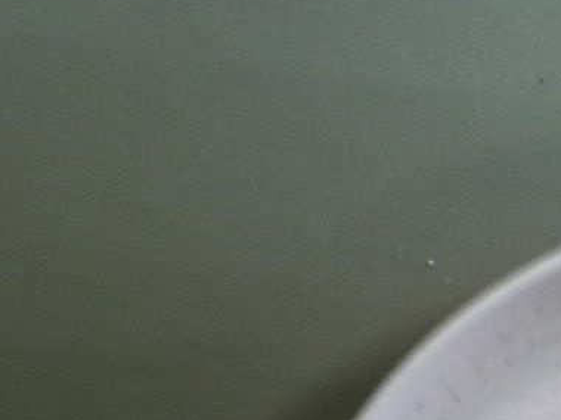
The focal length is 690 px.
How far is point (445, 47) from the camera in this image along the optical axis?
0.180 metres

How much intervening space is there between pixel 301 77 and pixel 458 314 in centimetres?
7.1

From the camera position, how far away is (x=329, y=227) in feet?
0.572

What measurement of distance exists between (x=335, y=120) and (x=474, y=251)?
4.9 centimetres

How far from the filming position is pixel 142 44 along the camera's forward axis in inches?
6.75

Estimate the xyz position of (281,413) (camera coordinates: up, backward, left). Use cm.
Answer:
(-5.1, -17.1, 0.0)

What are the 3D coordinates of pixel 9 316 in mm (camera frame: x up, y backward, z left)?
(-26, -165, 67)

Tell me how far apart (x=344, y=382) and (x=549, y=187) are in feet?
0.238

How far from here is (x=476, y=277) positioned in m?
0.178

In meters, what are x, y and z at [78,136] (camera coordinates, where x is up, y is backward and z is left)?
(0.018, -0.169, 0.050)

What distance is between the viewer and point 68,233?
0.167m

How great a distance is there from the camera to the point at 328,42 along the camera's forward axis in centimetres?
17.7

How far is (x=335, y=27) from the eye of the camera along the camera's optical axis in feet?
0.581

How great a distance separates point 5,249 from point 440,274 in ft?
0.358

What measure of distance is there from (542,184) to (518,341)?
42 millimetres

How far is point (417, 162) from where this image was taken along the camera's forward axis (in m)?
0.178

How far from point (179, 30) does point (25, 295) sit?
7.6 centimetres

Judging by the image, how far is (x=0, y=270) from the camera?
165 millimetres
